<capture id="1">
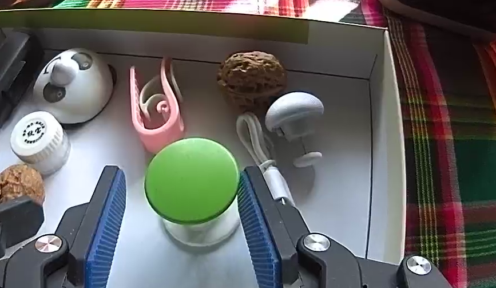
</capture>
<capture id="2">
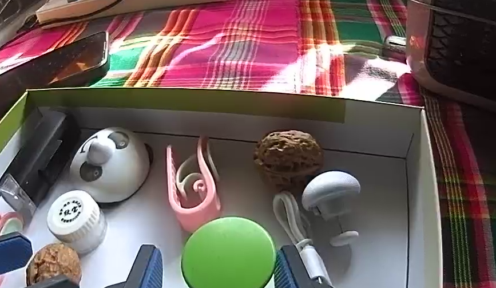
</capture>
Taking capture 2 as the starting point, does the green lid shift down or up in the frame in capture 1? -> up
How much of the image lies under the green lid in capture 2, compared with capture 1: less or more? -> less
